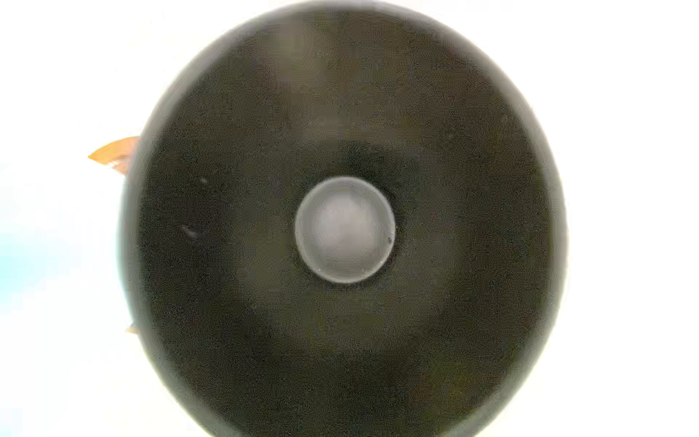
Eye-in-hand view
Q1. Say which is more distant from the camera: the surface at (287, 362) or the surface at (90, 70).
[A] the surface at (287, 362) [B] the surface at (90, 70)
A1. B

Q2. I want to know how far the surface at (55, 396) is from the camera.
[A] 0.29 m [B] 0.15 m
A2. B

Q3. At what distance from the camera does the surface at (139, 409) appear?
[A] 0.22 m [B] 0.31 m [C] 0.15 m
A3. C

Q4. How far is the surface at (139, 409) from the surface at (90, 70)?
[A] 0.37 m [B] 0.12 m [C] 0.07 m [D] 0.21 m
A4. D

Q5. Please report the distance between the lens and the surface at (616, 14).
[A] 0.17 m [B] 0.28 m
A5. A

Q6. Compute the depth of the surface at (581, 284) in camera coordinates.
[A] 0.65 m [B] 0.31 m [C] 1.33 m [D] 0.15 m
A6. D

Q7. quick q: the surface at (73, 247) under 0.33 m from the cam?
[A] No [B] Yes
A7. B

